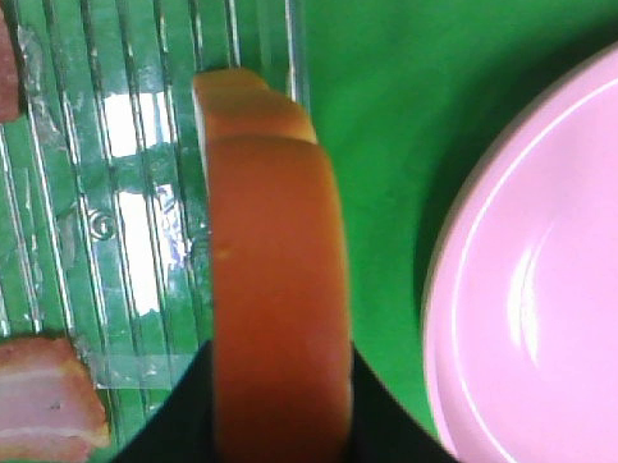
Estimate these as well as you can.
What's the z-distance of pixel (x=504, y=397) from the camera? 23.7 centimetres
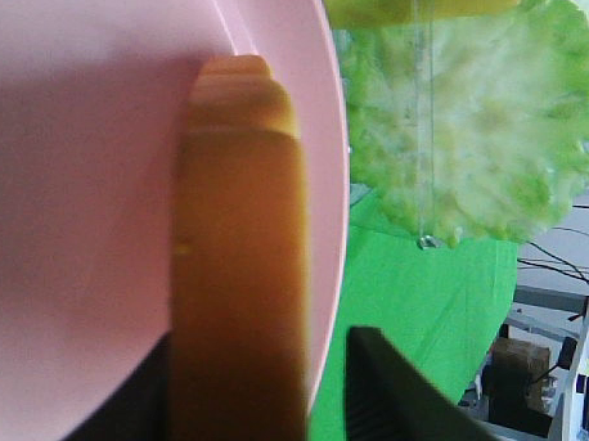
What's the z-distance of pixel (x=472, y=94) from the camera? 23.8 centimetres
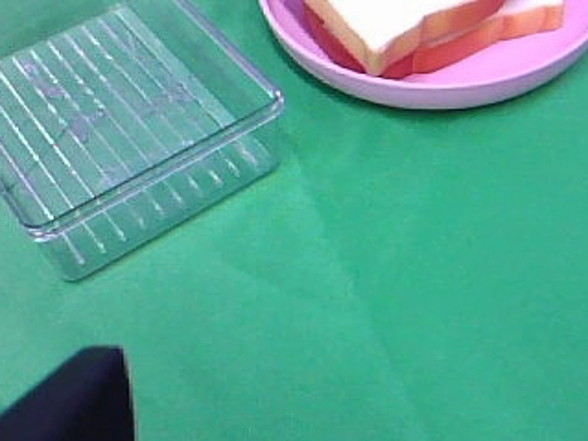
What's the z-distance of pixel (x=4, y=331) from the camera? 43.2 centimetres
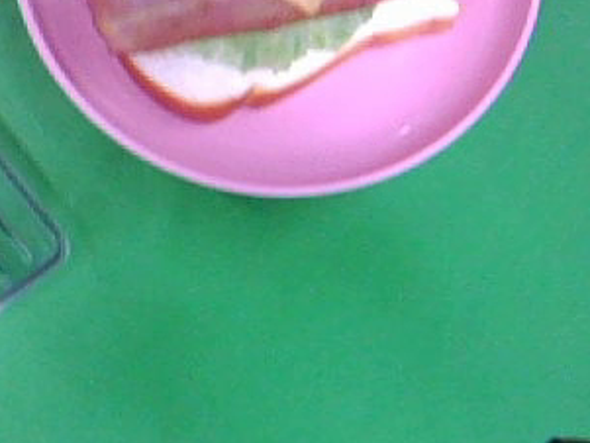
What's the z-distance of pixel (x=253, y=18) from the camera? 37.9 centimetres
